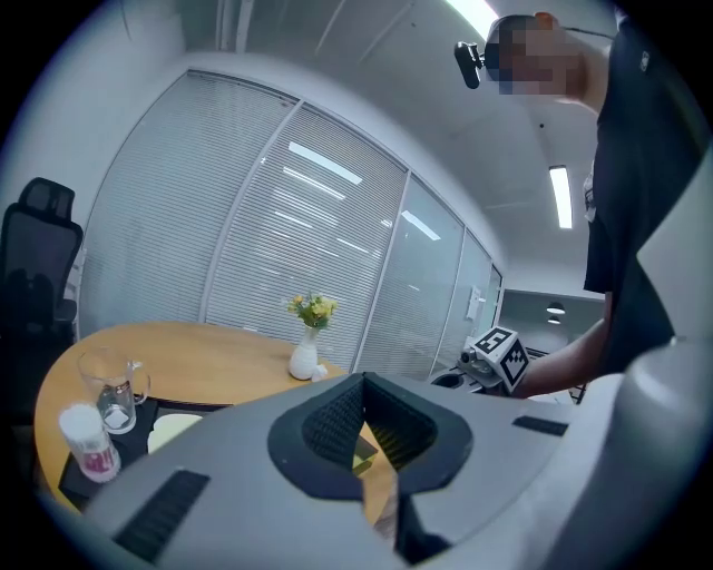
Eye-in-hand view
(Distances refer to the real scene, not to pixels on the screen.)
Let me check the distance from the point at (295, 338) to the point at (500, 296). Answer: About 3.92 m.
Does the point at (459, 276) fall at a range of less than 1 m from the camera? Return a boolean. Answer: False
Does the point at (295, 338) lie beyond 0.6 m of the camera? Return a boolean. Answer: True
